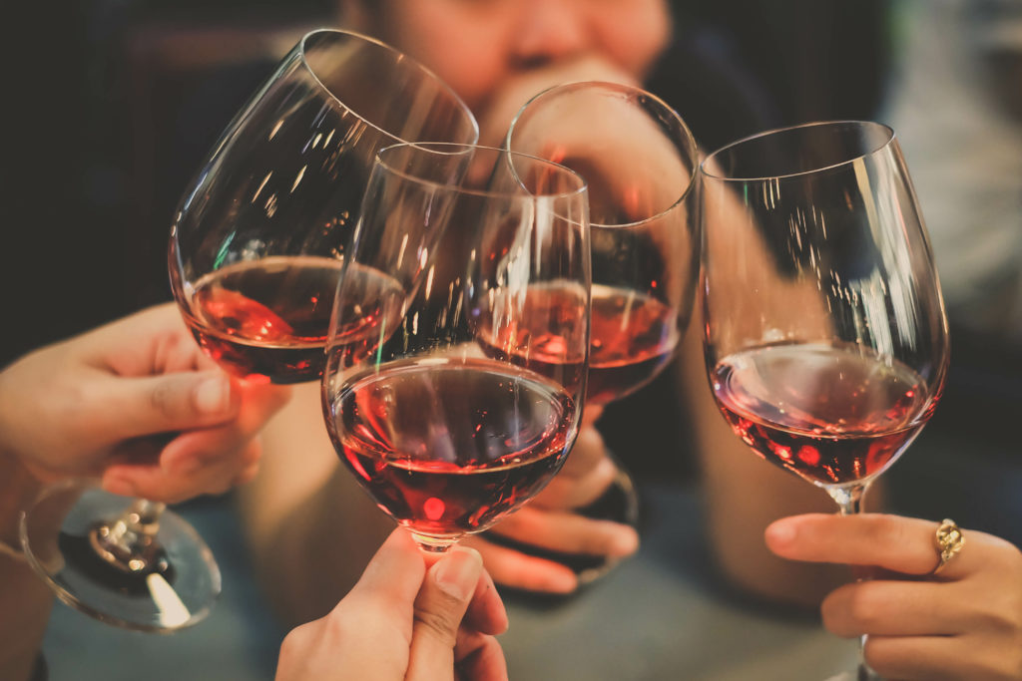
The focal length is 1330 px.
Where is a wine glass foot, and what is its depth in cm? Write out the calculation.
Location: (119, 558)
Edge pixels: (23, 515), (213, 603)
Size in pixels = √((213 − 23)² + (603 − 515)²) = 209 px
Real size ≈ 8.3 cm
Depth = focal length × real size / size in pixels = 1330 × 8.3 / 209 = 52.8 cm
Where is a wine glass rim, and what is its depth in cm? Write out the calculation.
Location: (478, 190)
Edge pixels: (376, 155), (587, 186)
Size in pixels = √((587 − 376)² + (186 − 155)²) = 213 px
Real size ≈ 6.6 cm
Depth = focal length × real size / size in pixels = 1330 × 6.6 / 213 = 41.2 cm
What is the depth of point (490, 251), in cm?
40.5
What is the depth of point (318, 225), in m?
0.475
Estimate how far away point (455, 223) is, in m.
0.400
